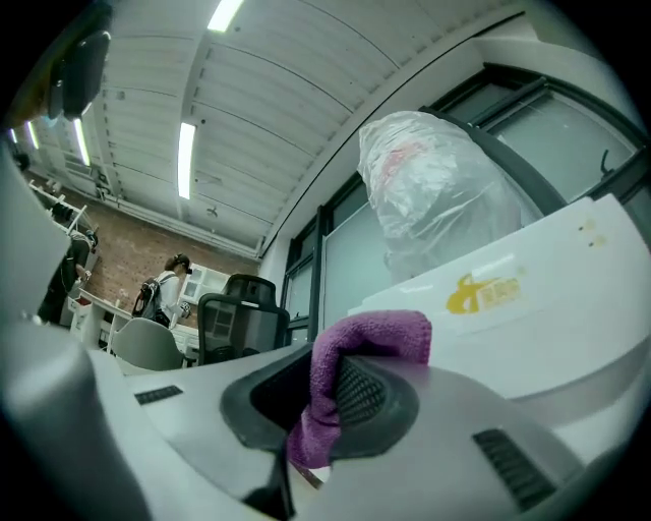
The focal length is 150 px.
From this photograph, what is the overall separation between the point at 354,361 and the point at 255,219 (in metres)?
2.921

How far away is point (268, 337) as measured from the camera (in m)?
0.807

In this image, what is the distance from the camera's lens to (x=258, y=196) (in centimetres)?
215.2

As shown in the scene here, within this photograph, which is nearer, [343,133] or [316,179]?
[343,133]

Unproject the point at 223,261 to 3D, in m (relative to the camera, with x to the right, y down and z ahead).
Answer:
(-2.049, -0.103, 2.715)

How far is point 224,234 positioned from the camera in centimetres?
267.5

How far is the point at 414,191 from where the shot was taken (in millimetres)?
192

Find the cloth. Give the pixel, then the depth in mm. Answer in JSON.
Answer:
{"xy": [371, 329], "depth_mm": 83}

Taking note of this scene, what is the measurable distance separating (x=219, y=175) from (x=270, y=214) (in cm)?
100.6

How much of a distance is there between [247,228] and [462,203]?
3.139 m

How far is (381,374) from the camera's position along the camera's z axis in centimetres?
5.9

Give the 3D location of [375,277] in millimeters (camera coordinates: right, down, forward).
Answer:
(335, 76, 1024)

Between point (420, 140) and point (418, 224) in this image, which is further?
point (420, 140)

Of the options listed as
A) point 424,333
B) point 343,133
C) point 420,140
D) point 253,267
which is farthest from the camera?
point 253,267

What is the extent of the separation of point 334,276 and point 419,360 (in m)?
1.354

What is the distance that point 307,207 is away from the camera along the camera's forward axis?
6.889 feet

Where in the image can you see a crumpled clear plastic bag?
(437,188)

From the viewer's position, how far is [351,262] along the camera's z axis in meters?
1.288

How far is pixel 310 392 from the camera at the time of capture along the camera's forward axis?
89 millimetres
